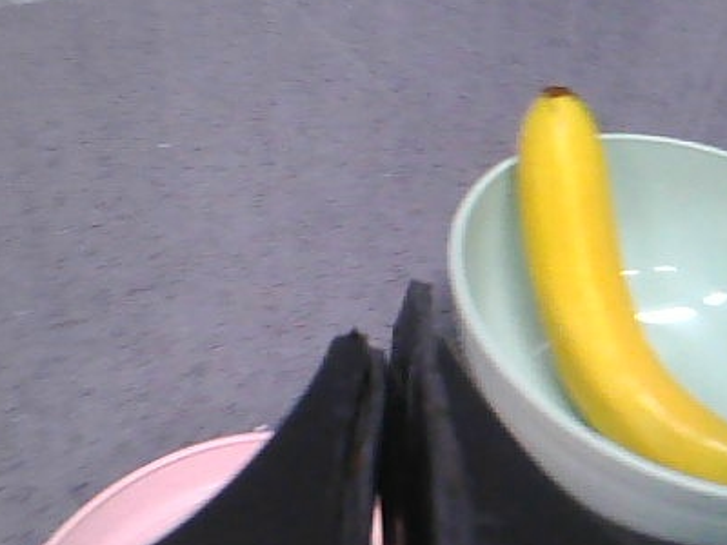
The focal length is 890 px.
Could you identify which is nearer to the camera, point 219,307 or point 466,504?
point 466,504

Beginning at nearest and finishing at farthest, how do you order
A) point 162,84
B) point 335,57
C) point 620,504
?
point 620,504 < point 162,84 < point 335,57

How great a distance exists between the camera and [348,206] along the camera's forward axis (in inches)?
20.54

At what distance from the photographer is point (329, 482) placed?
8.3 cm

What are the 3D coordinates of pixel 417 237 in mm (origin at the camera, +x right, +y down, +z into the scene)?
(31, -20, 507)

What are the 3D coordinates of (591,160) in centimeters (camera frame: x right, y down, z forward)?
(10.0, -4.9, 38.5)

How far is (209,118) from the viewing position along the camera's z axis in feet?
1.883

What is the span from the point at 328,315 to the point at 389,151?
0.480ft

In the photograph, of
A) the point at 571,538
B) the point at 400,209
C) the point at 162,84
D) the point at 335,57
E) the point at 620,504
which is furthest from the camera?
the point at 335,57

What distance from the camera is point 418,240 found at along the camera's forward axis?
0.506 metres

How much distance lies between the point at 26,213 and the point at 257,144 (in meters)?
0.140

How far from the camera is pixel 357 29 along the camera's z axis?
0.666 meters

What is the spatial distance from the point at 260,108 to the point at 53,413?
255mm

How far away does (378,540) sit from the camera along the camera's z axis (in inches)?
4.61

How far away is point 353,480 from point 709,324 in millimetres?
392

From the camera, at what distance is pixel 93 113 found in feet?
1.863

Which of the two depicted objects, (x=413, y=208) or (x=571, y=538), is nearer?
(x=571, y=538)

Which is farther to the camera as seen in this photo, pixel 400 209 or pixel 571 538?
pixel 400 209

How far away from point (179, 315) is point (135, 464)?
86 millimetres

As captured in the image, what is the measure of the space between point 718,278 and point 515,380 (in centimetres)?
17.9

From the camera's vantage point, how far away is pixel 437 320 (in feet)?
1.519

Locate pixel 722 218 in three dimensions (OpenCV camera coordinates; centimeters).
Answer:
(17.6, -2.6, 43.2)

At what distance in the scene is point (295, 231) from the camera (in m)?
0.504
